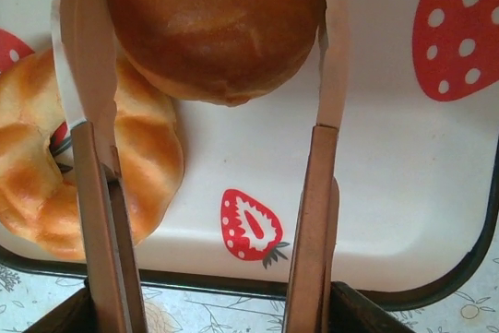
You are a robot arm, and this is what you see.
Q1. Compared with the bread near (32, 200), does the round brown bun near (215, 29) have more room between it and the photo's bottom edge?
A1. Yes

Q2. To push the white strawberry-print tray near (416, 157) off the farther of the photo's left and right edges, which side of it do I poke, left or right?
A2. Right

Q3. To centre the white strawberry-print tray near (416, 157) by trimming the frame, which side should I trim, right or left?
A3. Left

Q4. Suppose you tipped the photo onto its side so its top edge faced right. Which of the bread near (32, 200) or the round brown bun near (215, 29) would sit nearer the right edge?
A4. The round brown bun

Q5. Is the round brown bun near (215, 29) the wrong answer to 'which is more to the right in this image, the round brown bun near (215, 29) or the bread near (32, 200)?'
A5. No

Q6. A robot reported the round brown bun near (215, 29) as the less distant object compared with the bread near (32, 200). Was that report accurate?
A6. Yes

